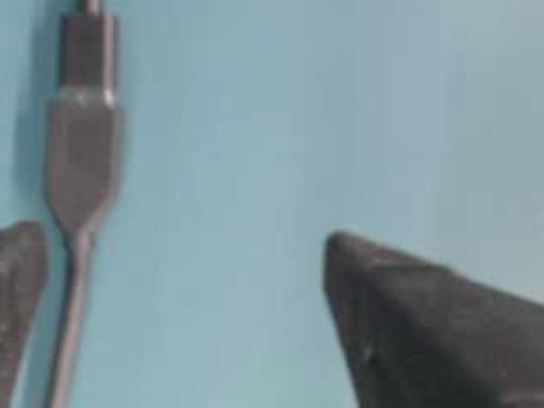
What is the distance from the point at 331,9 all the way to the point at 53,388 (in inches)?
4.64

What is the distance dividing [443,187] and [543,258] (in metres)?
0.04

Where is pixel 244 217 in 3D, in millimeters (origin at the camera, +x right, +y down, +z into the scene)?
(-7, 3, 274)

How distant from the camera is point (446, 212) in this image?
0.945 ft

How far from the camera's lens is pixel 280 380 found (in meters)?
0.28

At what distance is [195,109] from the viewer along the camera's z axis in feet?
0.88

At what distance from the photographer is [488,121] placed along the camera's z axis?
290 millimetres

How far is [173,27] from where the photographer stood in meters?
0.27

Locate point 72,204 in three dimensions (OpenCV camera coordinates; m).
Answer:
(-0.048, 0.000, 0.257)

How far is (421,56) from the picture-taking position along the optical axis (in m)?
0.28

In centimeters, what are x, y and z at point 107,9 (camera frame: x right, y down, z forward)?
(-4.0, -4.8, 26.1)

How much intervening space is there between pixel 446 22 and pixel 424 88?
1.8 centimetres

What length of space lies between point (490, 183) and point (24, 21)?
0.421 ft

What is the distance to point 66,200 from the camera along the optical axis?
0.842ft

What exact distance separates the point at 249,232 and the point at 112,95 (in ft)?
0.16

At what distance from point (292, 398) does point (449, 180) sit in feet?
0.23

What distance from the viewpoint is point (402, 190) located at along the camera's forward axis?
0.932 ft

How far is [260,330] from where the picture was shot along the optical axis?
10.92 inches
